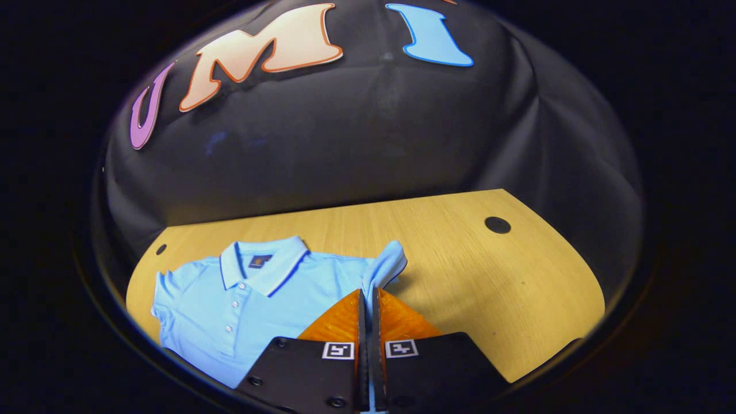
depth reading for the wooden desk located at [460, 259] = 0.239 meters.
more remote of the spot at [319, 325] and the light blue polo shirt located at [230, 305] = The light blue polo shirt located at [230, 305].
the spot at [476, 189] camera range = 0.437 meters.
larger camera distance the spot at [268, 155] or the spot at [485, 164] = The spot at [485, 164].
lens-to-spot at [376, 322] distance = 0.087 meters.
the spot at [450, 221] distance to camera = 0.315 meters.
